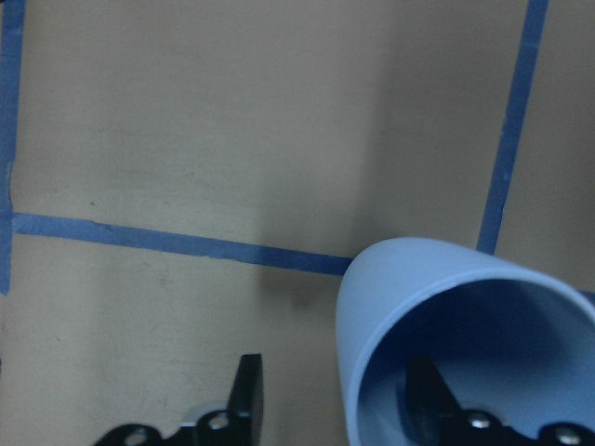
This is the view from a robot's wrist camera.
Next, the distance between the surface at [55, 300] and the surface at [567, 309].
The 3D distance between the surface at [55, 300] and the surface at [567, 309] comes to 226 millimetres.
Check which of the surface at [559, 315] and the surface at [55, 300] is farther from the camera.
Given the surface at [559, 315] and the surface at [55, 300], the farther one from the lens is the surface at [55, 300].
Along the viewing direction, how far away is the surface at [96, 237]?
The z-distance from the camera to the surface at [96, 237] is 214 millimetres.
Less than 500 millimetres between the lens and the surface at [72, 77]?
yes
Pick the farther one: the surface at [379, 247] or the surface at [567, 309].
Of the pair the surface at [379, 247] and the surface at [567, 309], the one farther out is the surface at [379, 247].
What distance separates the surface at [559, 315] from the surface at [96, 237]?
Between the surface at [559, 315] and the surface at [96, 237], the distance is 203 millimetres.
Give the depth of the surface at [121, 312] relative to the camera.
The surface at [121, 312] is at a depth of 221 millimetres.
